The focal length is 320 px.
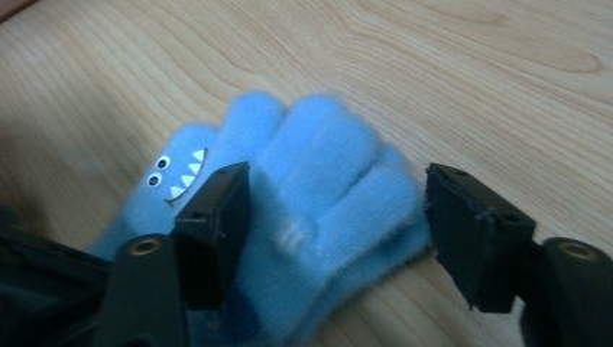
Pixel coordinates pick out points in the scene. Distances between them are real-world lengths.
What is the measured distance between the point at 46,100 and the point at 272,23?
12.0 centimetres

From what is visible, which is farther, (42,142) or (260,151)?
(42,142)

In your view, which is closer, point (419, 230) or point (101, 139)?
point (419, 230)

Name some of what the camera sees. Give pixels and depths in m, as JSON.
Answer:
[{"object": "fluffy light-blue glove", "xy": [326, 152], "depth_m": 0.100}]

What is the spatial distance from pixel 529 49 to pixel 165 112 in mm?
161

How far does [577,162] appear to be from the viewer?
0.11 meters

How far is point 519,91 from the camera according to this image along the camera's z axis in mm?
124

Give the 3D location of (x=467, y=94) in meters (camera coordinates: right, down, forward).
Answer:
(0.065, -0.032, 0.126)

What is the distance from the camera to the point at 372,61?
14.0 centimetres

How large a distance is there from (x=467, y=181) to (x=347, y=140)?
0.123 ft

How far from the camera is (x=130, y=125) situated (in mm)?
143

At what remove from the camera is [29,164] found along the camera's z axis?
0.14 m

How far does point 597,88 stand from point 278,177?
127 millimetres

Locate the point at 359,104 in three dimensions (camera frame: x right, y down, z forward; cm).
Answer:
(2.2, -2.8, 13.1)

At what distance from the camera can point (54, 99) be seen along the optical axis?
157 millimetres

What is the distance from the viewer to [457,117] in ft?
0.40

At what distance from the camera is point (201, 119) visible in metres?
0.14

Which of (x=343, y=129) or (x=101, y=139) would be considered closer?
(x=343, y=129)
